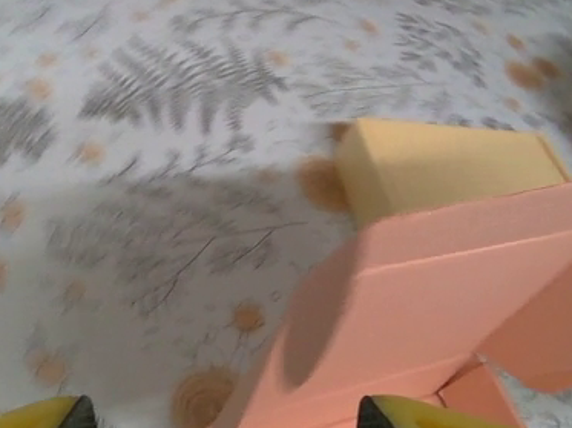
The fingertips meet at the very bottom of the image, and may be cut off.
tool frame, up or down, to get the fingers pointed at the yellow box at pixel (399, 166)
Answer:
To aim directly at the yellow box at pixel (399, 166), the end effector must shift, in its own frame, down.
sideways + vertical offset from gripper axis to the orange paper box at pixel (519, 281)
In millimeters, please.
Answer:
The gripper should go 113 mm right and 53 mm down.
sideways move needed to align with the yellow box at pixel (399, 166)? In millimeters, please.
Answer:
Approximately 108 mm right.
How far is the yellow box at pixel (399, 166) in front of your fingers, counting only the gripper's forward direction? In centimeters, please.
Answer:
26.5 cm along the approach axis.
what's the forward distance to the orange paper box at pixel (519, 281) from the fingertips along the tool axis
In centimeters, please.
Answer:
Roughly 12.1 cm ahead of the tips.
